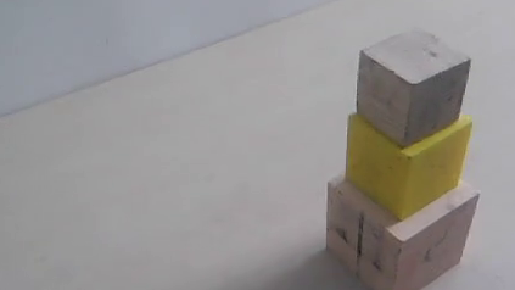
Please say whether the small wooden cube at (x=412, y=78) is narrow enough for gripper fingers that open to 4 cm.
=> no
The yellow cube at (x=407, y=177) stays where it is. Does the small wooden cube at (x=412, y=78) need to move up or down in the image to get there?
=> down
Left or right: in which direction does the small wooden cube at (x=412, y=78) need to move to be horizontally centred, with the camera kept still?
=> left
